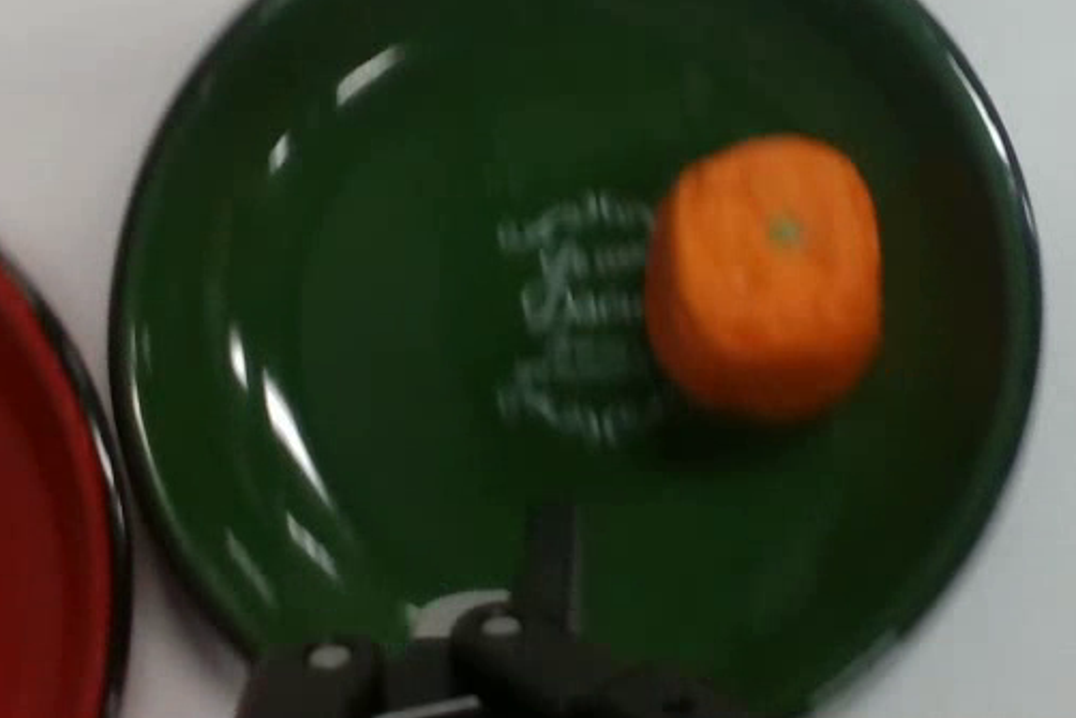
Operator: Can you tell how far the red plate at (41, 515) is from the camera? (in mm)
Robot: The depth is 312 millimetres.
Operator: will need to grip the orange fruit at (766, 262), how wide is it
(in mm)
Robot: I'd estimate 57 millimetres.
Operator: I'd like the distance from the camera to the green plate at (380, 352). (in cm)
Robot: Close to 33.6 centimetres.
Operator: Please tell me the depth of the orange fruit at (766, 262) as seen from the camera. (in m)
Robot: The orange fruit at (766, 262) sits about 0.303 metres away.
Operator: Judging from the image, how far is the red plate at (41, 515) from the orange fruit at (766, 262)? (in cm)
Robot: Estimated: 18.3 centimetres.
